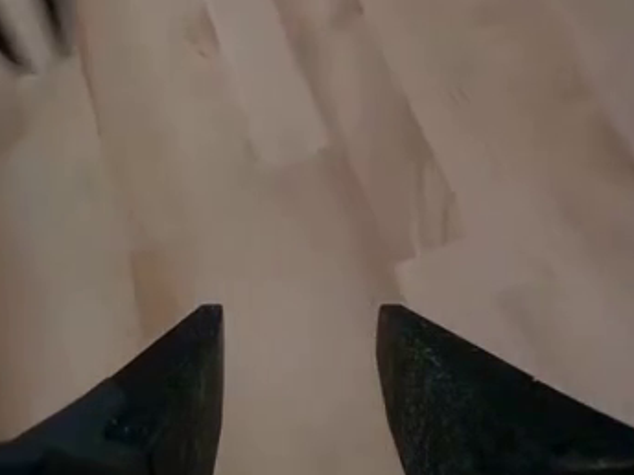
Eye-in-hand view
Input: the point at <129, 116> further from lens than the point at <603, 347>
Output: Yes
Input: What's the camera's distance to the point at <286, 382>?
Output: About 317 millimetres
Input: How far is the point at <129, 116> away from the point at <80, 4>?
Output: About 108 millimetres
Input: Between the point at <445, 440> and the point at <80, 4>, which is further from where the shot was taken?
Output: The point at <80, 4>
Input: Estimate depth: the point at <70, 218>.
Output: About 360 millimetres
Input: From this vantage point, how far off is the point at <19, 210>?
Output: About 365 millimetres
